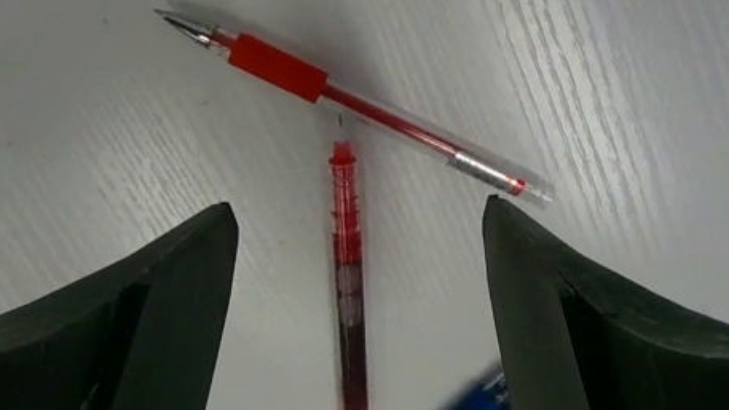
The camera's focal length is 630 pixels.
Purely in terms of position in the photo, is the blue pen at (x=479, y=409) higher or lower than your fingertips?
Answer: lower
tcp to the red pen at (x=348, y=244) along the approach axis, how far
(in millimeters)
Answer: 23
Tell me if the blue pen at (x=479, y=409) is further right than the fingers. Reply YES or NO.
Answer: YES
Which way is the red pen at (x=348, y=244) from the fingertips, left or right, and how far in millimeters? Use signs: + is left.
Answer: 5
